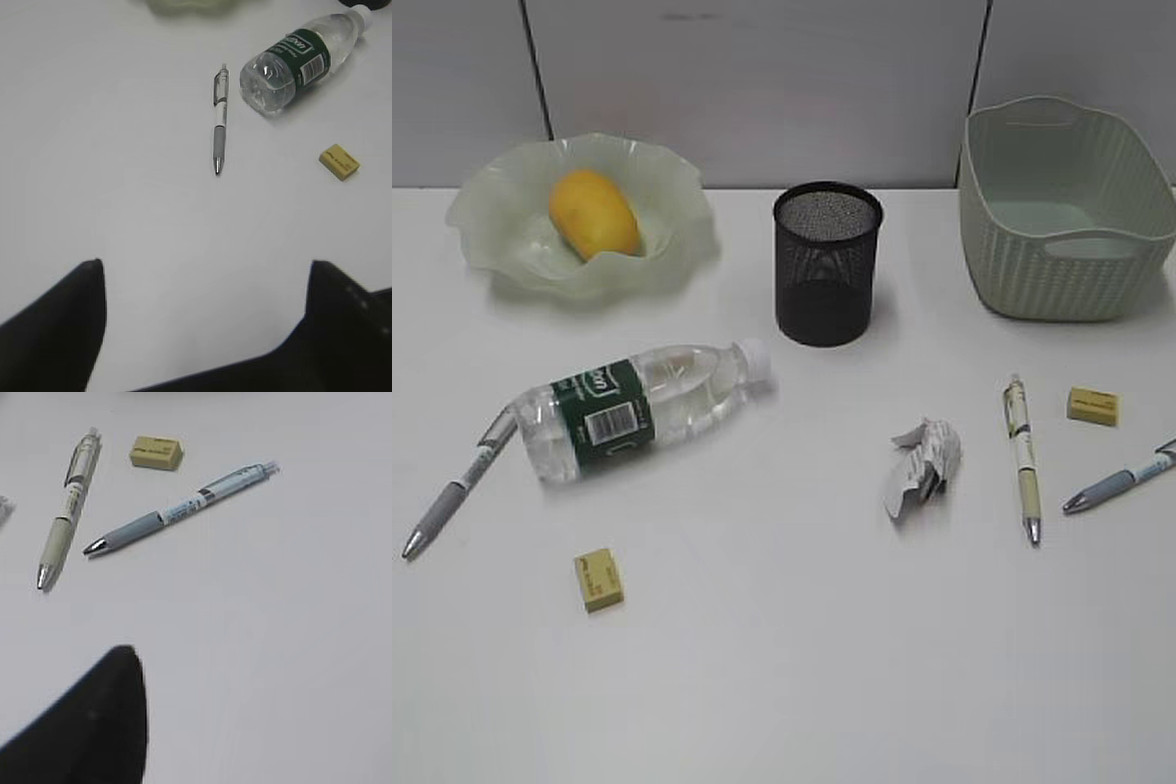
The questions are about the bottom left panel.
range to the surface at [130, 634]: 39.7 centimeters.
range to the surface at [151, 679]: 37.7 centimeters.
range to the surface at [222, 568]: 41.3 centimeters.
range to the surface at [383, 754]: 32.9 centimeters.
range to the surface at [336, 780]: 32.6 centimeters.
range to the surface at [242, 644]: 38.0 centimeters.
